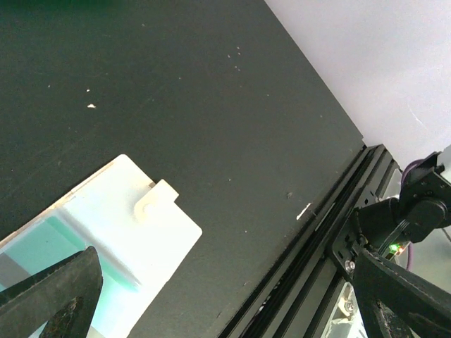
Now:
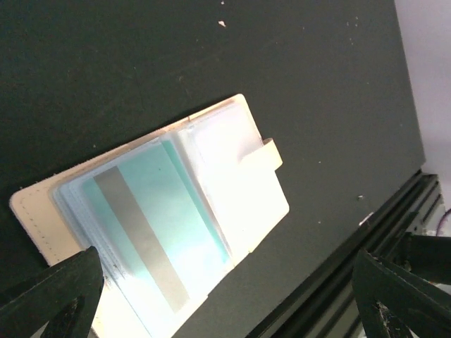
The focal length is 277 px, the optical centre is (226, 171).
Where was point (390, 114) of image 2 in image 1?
[304, 111]
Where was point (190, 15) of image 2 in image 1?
[57, 112]
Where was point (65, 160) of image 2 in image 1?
out of view
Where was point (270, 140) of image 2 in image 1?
[160, 181]
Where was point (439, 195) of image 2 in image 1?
[392, 161]
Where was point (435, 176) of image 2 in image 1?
[381, 145]
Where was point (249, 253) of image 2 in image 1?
[166, 282]
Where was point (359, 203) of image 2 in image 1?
[290, 199]
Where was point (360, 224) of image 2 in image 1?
[298, 217]
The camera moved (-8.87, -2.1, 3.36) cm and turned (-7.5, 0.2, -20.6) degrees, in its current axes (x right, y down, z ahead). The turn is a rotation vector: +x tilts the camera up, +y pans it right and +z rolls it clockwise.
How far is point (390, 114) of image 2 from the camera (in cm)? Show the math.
Match in image 1: (304, 111)
Lens distortion: small
Corrected for the turn = (304, 111) rotated by (7.5, -0.2, 20.6) degrees = (328, 105)
Shift in x = 328 - 390 = -62 px
Pixels from centre = 328 - 226 = 102 px
Depth = (focal length * move right - pixels from centre * move ahead) / shift = (277 * (-8.87) - 102 * 3.36) / (-62) = (-2456.99 - 342.72) / (-62) = -2799.71 / (-62) = 45.2 cm
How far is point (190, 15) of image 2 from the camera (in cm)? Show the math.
Match in image 1: (57, 112)
Lens distortion: small
Corrected for the turn = (57, 112) rotated by (7.5, -0.2, 20.6) degrees = (87, 13)
Shift in x = 87 - 190 = -103 px
Pixels from centre = 87 - 226 = -139 px
Depth = (focal length * move right - pixels from centre * move ahead) / shift = (277 * (-8.87) - (-139) * 3.36) / (-103) = (-2456.99 - (-467.04)) / (-103) = -1989.95 / (-103) = 19.3 cm
